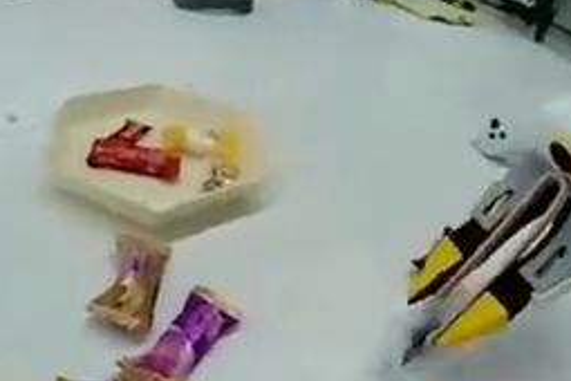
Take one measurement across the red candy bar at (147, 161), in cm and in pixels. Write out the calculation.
True size ≈ 8.1 cm
Opposite edges: (91, 151), (179, 167)
Apparent size = √((179 - 91)² + (167 - 151)²) = 89 px
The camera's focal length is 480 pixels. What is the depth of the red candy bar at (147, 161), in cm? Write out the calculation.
Distance = focal length × true size / apparent size = 480 × 8.1 / 89 = 43.7 cm
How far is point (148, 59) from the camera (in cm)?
66.0
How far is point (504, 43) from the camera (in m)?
1.300
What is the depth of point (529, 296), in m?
0.239
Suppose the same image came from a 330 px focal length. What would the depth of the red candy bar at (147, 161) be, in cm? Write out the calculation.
Distance = focal length × true size / apparent size = 330 × 8.1 / 89 = 30.0 cm
